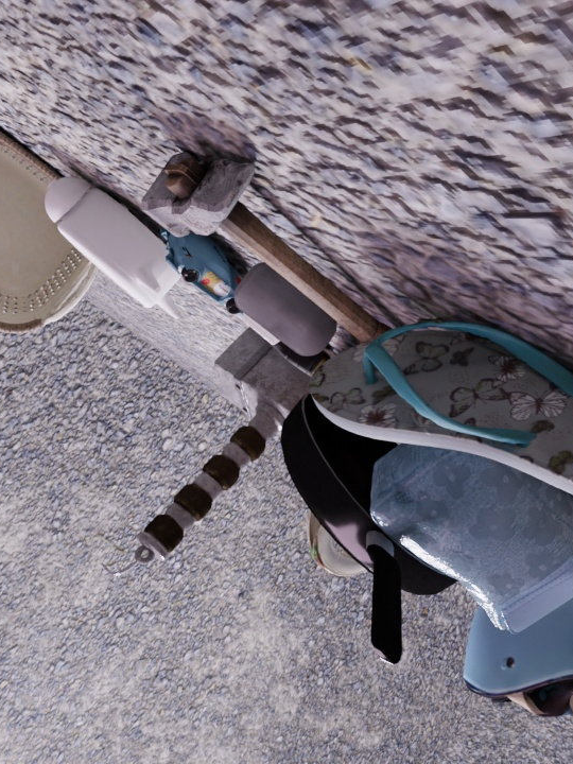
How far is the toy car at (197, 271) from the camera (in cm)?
86.7
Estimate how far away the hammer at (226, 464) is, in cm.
105.1
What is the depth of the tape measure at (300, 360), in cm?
100.8
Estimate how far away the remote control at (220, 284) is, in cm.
92.5
